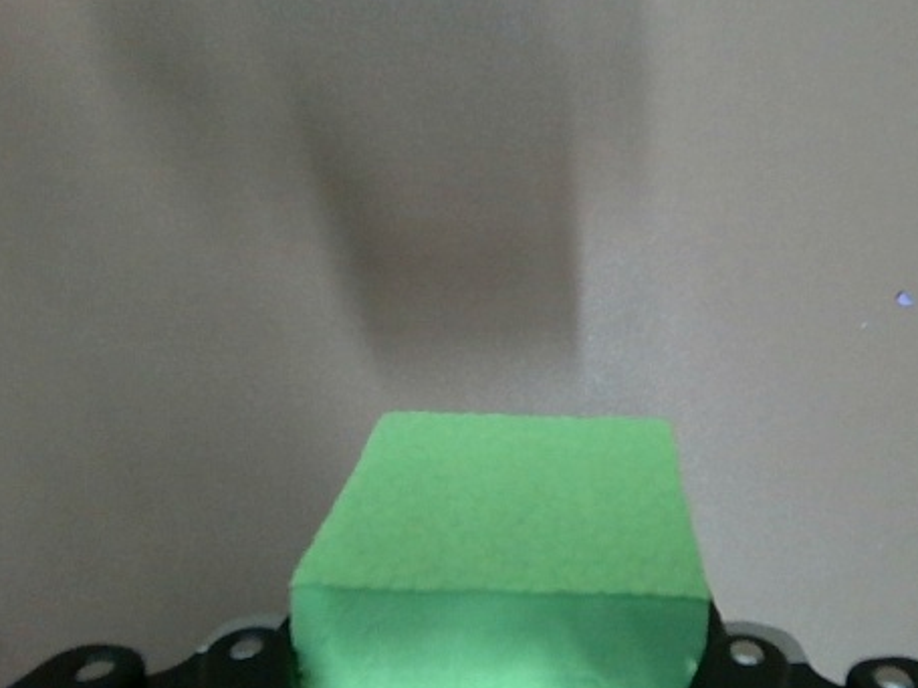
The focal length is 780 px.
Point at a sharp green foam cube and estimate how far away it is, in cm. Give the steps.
Position in the image: (501, 596)
Endpoints: (291, 598), (707, 598)
Apparent span = 707 − 291 = 416 px
Actual span ≈ 5.9 cm
Distance = focal length × actual span ÷ apparent span = 780 × 5.9 ÷ 416 = 11.1 cm
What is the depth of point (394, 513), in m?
0.126
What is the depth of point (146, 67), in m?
0.212
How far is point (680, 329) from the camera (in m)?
0.248
